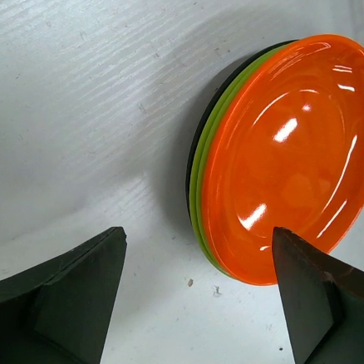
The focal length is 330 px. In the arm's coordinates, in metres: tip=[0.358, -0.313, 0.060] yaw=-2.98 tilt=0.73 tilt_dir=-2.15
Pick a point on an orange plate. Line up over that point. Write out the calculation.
Orange plate: at (298, 153)
Where the gripper would land: (158, 202)
Gap right in the image: about 0.093 m
Gap up in the image: about 0.018 m
Image right, in the arm's axes = (cos(yaw), sin(yaw)) = (cos(-2.98), sin(-2.98)) = (-0.987, -0.161)
Image up, in the arm's axes = (-sin(yaw), cos(yaw)) = (0.161, -0.987)
Move = gap right * image right + gap up * image up = 0.093 * (-0.987, -0.161) + 0.018 * (0.161, -0.987) = (-0.089, -0.033) m
Goal = tip + move = (0.358, -0.313) + (-0.089, -0.033) = (0.269, -0.346) m
Length of the move = sqrt((-0.089)^2 + (-0.033)^2) = 0.095 m
Lined up before the move (within 0.02 m)? 0.095 >= 0.02, so no
